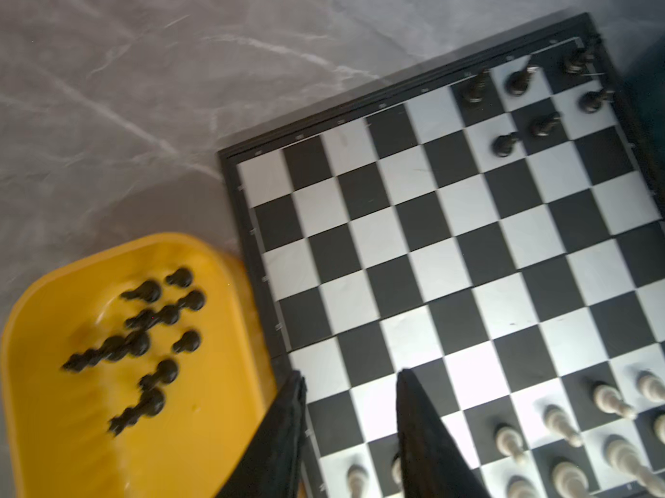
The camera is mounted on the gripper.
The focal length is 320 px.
the yellow tray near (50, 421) depth estimate: 22.5 centimetres
gripper tip distance to the board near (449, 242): 16.8 centimetres
left or right from the fingertips to the yellow tray: Left
gripper-frame up/down to the yellow tray: Down: 14.0 centimetres
